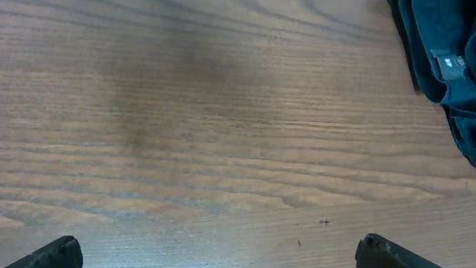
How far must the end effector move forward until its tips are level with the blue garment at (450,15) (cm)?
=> 30.7 centimeters
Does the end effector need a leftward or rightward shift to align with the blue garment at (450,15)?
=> Right
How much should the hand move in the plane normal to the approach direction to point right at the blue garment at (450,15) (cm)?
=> 27.1 centimeters to the right, 6.0 centimeters up
